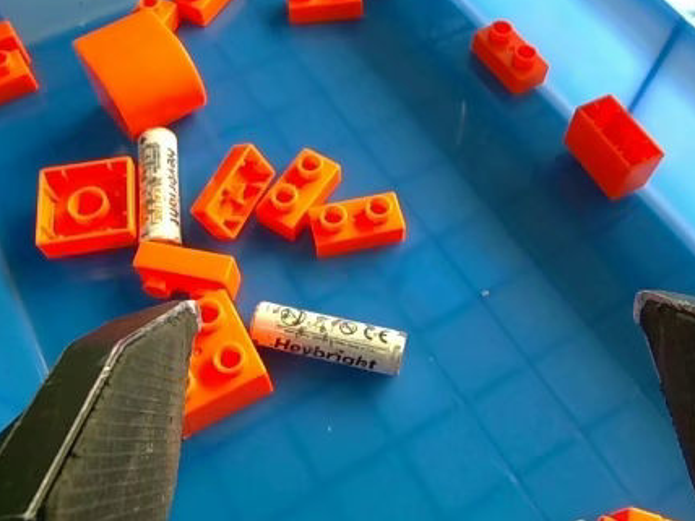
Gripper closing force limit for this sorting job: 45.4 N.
Q1. What's the camera depth reading for the spot at pixel (273, 482) in centimetres? Answer in a sentence.
A1. The estimated depth of the spot at pixel (273, 482) from the camera is 17.8 cm.

Q2. Of the two, the spot at pixel (289, 307) and the spot at pixel (70, 387), which one is farther back? Answer in a sentence.
A2. Checking the spot at pixel (289, 307) against the spot at pixel (70, 387), the farther from the camera turns out to be the spot at pixel (289, 307).

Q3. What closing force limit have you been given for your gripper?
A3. 45.4 N

Q4. Camera-to-spot at pixel (101, 364) range in centimetres? Answer in a sentence.
A4. The depth at the spot at pixel (101, 364) is 6.9 cm.

Q5. Quick one: depth of the orange bricks near (140, 68) in centimetres? Answer in a sentence.
A5. The distance from the camera to the orange bricks near (140, 68) is 22.1 cm.

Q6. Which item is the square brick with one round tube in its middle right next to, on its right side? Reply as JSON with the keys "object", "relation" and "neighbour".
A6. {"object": "square brick", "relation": "next to", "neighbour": "battery"}

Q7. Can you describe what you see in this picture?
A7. Orange toy bricks and two white batteries are scattered on a blue surface with a grid pattern, with dark gripper fingers at the left and right edges.

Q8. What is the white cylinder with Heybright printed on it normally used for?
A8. Powering small electronic devices

